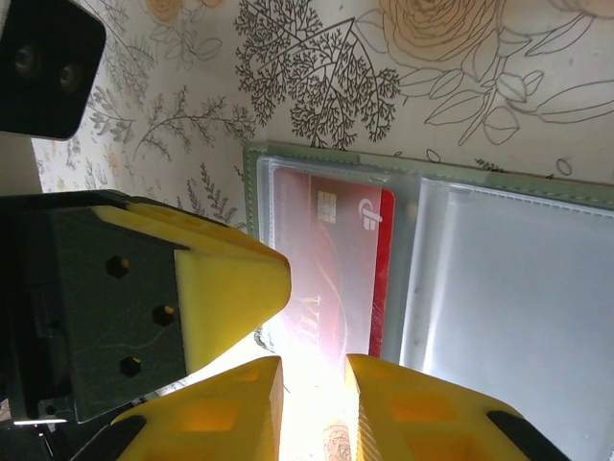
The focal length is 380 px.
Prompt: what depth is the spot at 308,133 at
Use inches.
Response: 5.8 in or so.

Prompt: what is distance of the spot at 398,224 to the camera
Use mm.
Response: Close to 119 mm.

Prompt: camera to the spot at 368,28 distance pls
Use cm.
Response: The spot at 368,28 sits about 11.9 cm away.

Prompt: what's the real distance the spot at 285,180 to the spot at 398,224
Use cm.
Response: Approximately 4.9 cm.

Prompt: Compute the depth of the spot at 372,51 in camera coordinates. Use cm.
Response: About 12.0 cm from the camera.

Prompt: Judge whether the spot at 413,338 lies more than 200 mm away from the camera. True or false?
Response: false

